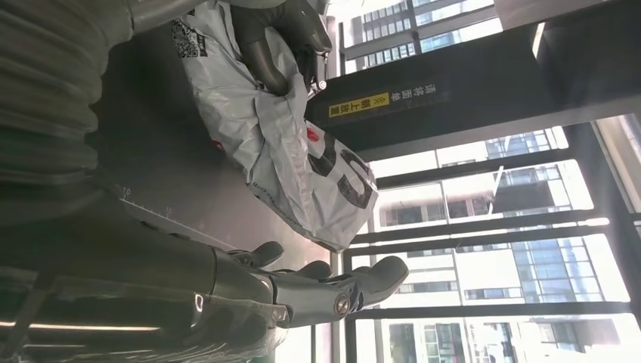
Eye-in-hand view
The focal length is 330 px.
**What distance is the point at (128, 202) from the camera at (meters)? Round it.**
0.28 meters.

